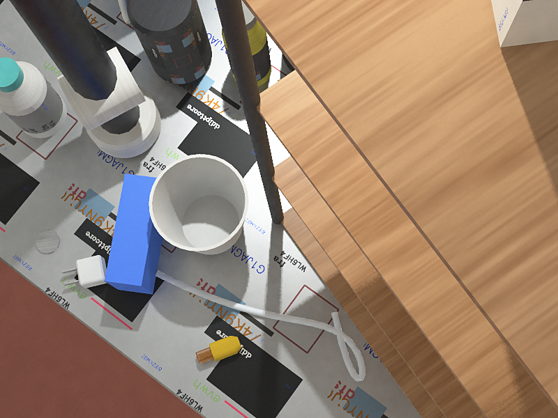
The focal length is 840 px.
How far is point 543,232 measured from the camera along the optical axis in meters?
0.34

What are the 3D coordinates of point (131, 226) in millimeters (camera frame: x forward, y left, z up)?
(804, 141, -17)

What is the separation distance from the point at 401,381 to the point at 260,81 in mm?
337

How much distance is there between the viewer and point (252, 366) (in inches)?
32.30

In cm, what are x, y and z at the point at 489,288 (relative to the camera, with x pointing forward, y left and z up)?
(33.8, -8.5, -3.2)

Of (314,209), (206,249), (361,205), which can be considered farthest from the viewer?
(206,249)

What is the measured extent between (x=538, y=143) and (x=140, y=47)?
63.1 cm

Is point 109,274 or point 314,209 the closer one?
point 314,209

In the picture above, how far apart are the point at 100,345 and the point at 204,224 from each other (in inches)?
39.83

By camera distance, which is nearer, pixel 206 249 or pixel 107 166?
pixel 206 249

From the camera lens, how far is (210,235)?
33.48 inches

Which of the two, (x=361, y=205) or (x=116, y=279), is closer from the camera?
(x=361, y=205)

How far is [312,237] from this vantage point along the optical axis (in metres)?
0.84

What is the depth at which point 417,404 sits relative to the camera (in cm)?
79.8

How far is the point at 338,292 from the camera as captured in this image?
828 millimetres

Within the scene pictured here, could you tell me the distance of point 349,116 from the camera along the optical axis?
1.176ft

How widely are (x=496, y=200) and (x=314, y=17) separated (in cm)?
11.2

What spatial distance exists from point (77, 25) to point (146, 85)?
23.5 centimetres

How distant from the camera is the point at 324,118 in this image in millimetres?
530

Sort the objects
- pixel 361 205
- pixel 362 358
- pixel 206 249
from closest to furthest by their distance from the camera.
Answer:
pixel 361 205
pixel 206 249
pixel 362 358

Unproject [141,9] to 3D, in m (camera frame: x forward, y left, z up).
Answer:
(0.785, 0.128, 0.186)

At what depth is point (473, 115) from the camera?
35.6 cm

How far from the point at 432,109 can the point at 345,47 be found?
1.82 inches
